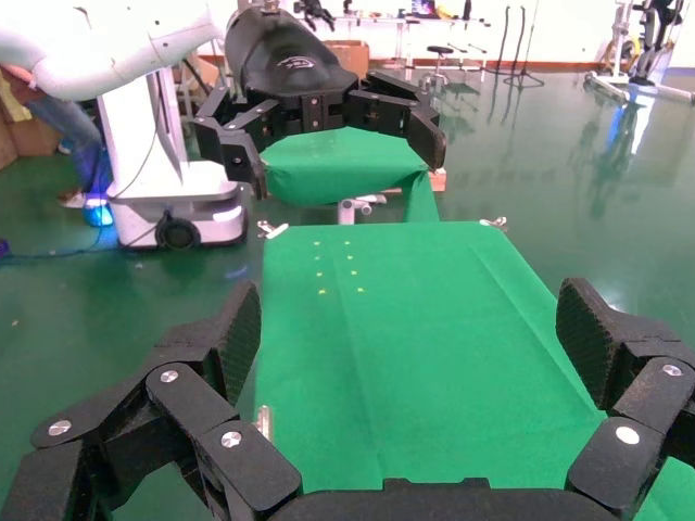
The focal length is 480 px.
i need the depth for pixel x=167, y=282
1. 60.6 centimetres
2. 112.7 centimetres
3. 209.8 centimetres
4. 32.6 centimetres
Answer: 3. 209.8 centimetres
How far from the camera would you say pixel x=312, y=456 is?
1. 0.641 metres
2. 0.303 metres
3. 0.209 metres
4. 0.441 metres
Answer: 1. 0.641 metres
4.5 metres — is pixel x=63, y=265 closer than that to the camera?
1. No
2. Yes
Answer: 2. Yes
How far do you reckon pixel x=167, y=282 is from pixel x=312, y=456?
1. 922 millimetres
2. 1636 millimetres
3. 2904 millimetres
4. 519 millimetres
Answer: 2. 1636 millimetres
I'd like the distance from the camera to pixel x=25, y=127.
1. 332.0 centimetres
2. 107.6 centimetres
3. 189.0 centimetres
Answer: 1. 332.0 centimetres
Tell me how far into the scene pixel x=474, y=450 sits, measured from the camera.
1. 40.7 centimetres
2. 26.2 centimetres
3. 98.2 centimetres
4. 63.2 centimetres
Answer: 4. 63.2 centimetres
